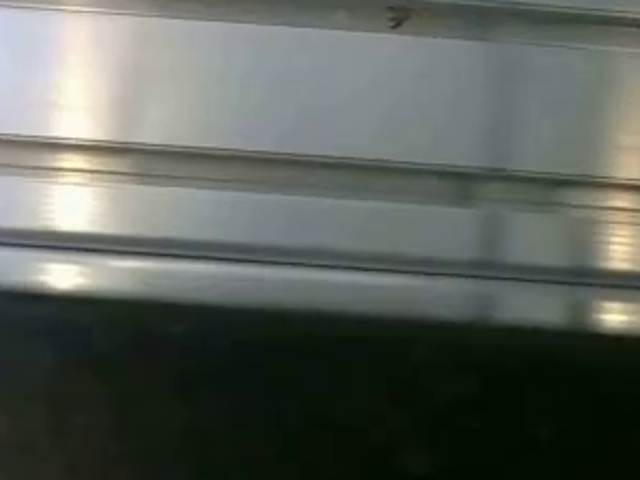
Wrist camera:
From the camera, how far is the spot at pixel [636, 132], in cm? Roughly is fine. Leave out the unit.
21

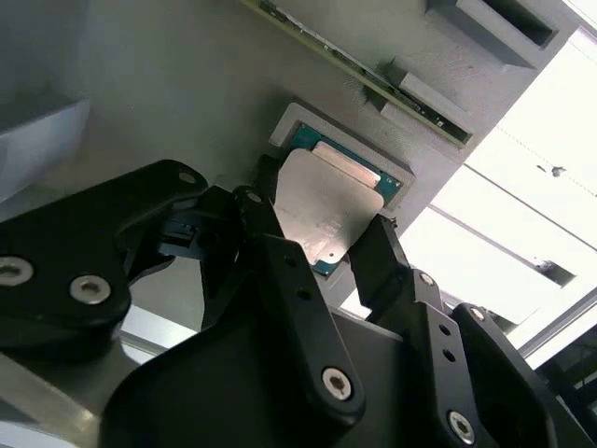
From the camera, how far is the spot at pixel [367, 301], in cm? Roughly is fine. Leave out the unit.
13

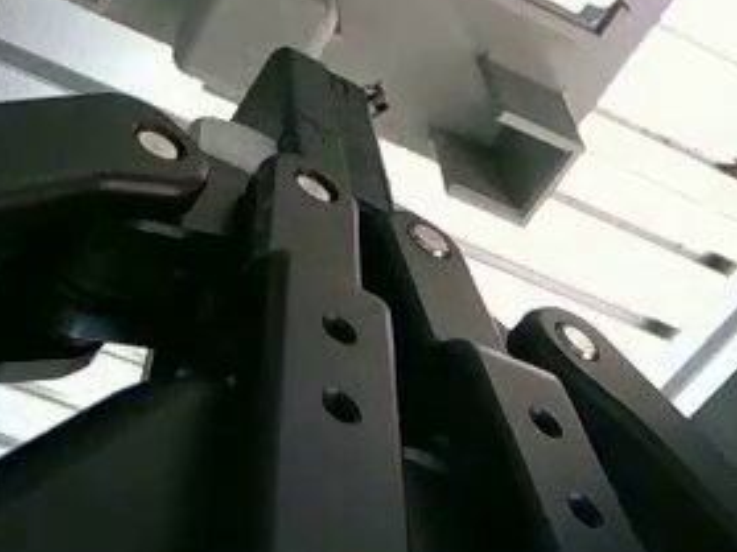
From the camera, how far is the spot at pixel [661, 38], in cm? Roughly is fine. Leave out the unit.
39

